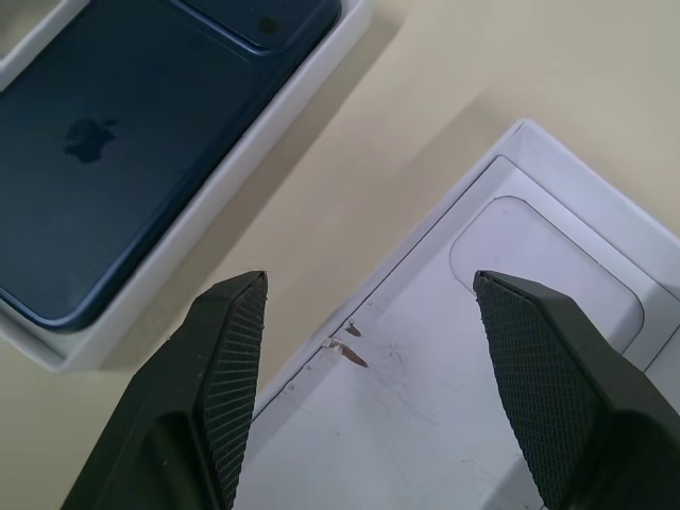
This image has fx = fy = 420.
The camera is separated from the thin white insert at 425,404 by 14.2 centimeters.
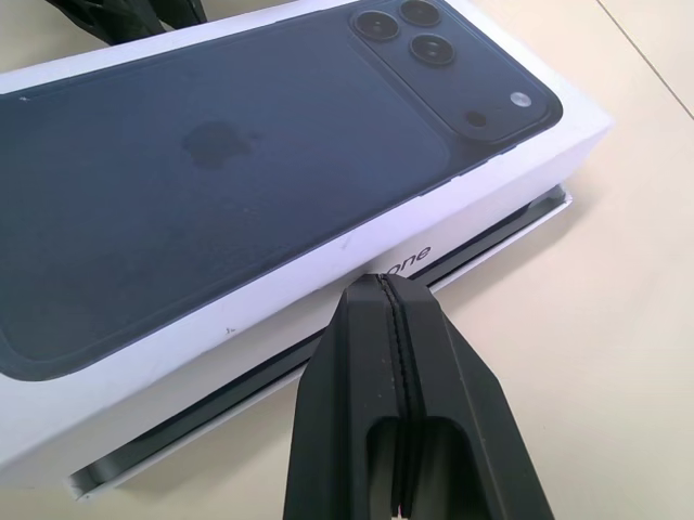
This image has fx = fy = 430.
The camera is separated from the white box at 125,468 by 10.2 centimeters.
